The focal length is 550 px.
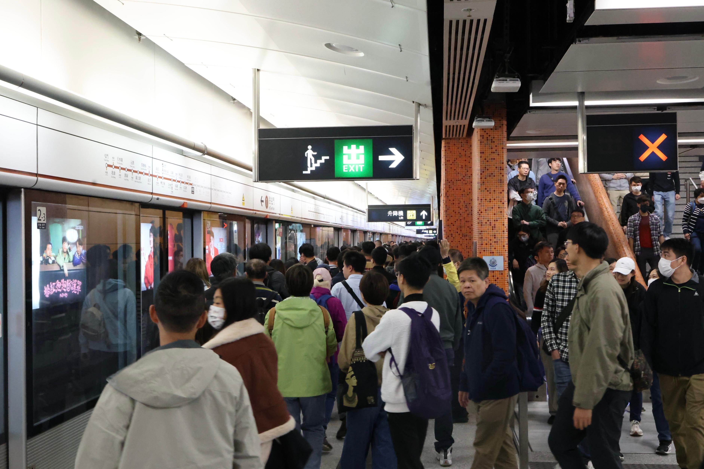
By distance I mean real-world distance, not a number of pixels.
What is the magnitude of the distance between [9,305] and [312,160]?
3.53 meters

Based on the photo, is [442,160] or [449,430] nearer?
[449,430]

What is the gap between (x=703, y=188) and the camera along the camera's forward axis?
35.9ft

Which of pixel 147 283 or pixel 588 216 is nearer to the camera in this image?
pixel 147 283

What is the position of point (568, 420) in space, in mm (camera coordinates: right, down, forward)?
(1154, 993, 2936)

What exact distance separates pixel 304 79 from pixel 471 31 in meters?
3.11

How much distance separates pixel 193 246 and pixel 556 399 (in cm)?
486

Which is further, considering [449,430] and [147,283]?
[147,283]

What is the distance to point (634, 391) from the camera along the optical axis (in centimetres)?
450

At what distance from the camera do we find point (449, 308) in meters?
4.73

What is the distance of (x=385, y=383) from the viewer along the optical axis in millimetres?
3059

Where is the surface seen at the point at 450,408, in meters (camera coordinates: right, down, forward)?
(0.65, 1.15, 3.62)

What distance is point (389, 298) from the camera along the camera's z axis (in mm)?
5316

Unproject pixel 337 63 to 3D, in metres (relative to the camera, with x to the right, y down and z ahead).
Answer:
(-0.16, -1.93, 6.19)

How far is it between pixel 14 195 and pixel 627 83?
6192 millimetres

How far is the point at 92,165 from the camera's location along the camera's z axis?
4523 millimetres

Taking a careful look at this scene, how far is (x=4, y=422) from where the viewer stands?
12.4 ft

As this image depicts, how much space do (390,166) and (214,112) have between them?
2.89 meters

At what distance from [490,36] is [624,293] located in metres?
3.44

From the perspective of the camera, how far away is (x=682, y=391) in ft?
12.2

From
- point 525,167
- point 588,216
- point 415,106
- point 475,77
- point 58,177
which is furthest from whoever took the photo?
point 588,216

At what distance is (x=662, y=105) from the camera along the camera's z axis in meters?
7.19

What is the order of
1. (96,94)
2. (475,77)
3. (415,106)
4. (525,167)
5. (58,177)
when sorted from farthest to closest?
(525,167)
(415,106)
(475,77)
(96,94)
(58,177)
